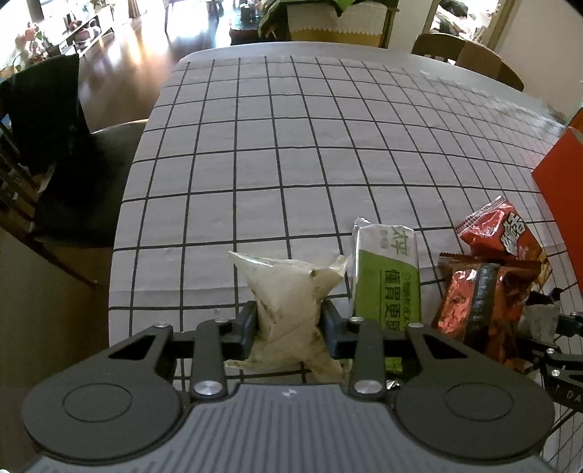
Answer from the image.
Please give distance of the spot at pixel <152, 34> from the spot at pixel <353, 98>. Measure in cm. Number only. 340.7
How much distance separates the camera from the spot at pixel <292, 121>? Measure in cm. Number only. 26.8
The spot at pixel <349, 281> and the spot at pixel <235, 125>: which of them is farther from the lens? spot at pixel <235, 125>
